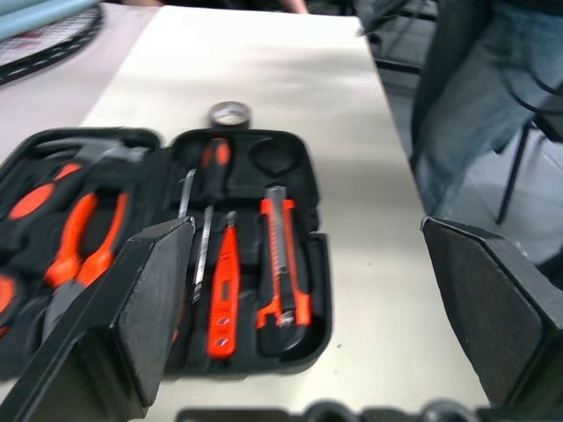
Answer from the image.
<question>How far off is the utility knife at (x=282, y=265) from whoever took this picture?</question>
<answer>26.8cm</answer>
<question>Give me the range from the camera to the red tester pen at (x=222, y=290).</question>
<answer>25.0cm</answer>
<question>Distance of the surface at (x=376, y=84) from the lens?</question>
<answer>52.3cm</answer>
